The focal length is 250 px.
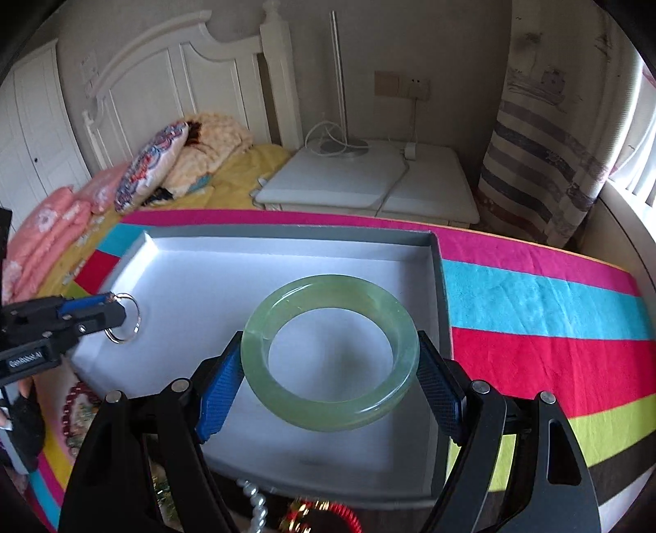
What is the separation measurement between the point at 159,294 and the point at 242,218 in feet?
0.403

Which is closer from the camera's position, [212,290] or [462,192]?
[212,290]

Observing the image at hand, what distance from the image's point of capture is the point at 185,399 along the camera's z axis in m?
0.065

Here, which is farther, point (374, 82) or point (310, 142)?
point (310, 142)

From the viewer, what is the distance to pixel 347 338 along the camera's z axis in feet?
0.520

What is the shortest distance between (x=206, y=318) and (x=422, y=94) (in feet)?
2.743

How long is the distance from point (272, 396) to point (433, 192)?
55.3cm

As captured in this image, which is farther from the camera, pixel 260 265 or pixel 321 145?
pixel 321 145

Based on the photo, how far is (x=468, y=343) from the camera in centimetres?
14.8

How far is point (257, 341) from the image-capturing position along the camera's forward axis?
3.96 inches

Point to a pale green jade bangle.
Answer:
(330, 353)

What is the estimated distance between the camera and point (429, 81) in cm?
57.8

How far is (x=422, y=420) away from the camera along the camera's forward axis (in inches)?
4.54

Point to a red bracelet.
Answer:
[324,519]

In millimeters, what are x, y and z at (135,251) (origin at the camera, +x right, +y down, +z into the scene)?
(-210, -21, 212)

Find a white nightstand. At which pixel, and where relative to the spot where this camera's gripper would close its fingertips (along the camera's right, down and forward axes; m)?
(369, 181), offset (0.093, -0.252, 0.445)

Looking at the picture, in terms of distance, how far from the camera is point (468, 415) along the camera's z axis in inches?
2.44

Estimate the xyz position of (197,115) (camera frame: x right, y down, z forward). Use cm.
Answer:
(-52.4, -61.3, 75.9)

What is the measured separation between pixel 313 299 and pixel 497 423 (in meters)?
0.097

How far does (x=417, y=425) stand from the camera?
11.4 cm
